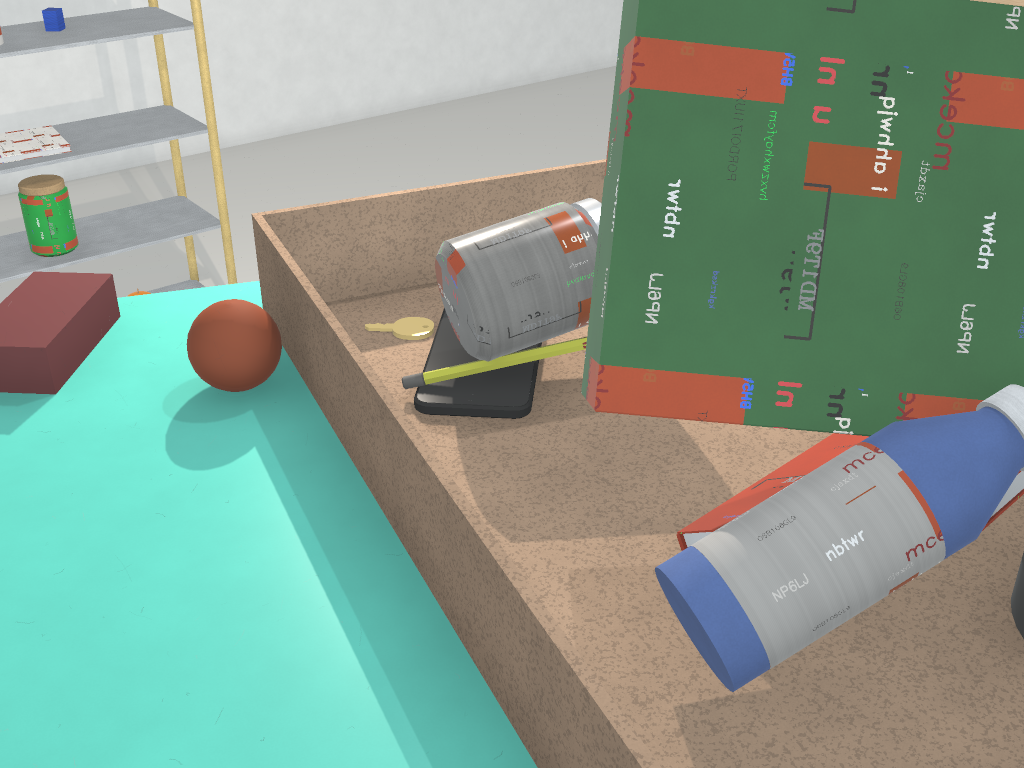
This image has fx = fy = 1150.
does the camera sit more than 100 cm from the key at <406, 328>
True or false?
false
From this vantage point, how far off is the jar at <520, 278>? (Unit: cm)
66.4 cm
Depth estimate for the pencil at <494, 363>, please. (Unit: cm)
69.3 cm
What depth would a depth sensor at the camera report for pixel <541, 711>? (Unit: cm)
43.8 cm
Calculate the distance from the pencil at <494, 363> to the jar at <520, 278>. (Unit: cm)
5.8 cm
Give the 3D distance separating the key at <406, 328> and the bottle at <844, 536>. (Unit: cm)
43.2 cm
Estimate the camera's range to pixel <320, 192>. (Unit: cm)
301.3 cm
camera to pixel <304, 388> distance pls
(Unit: cm)
71.9 cm
